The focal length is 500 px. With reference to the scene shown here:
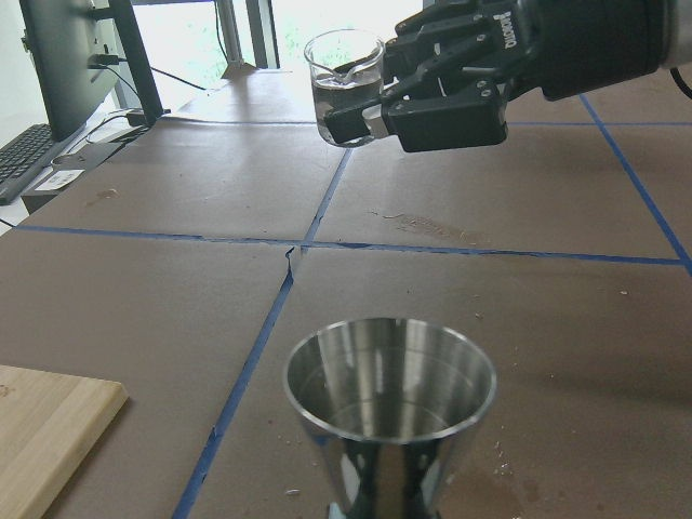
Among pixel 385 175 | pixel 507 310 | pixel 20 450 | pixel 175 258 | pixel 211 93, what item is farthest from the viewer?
pixel 211 93

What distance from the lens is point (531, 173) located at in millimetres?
695

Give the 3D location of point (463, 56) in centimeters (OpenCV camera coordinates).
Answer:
(6.0, -10.6, 26.0)

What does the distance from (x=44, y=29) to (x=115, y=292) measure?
50.0cm

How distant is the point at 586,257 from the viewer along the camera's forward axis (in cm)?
52.4

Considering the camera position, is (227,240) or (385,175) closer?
(227,240)

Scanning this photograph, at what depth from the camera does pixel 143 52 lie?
100.4 centimetres

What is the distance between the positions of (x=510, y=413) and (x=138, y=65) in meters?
0.977

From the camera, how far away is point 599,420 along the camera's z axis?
360 millimetres

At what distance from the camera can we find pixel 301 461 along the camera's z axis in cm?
34.9

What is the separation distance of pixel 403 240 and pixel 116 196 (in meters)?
0.427

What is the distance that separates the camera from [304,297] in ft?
1.641

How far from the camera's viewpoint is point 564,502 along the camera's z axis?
0.313 metres

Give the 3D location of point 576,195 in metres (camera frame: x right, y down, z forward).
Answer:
(0.292, -0.085, 0.637)

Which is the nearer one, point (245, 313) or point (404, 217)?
point (245, 313)

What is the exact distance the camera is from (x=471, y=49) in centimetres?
26.1

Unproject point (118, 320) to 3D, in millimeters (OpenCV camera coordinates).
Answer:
(-222, 57, 490)

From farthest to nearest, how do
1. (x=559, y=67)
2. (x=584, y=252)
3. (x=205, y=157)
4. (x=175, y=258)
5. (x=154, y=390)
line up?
(x=205, y=157)
(x=175, y=258)
(x=584, y=252)
(x=154, y=390)
(x=559, y=67)

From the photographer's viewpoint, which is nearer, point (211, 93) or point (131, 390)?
point (131, 390)

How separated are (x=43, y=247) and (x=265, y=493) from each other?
1.506ft

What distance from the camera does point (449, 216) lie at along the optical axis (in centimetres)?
61.2

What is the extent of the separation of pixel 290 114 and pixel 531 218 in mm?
554

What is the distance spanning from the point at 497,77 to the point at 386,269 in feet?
0.978
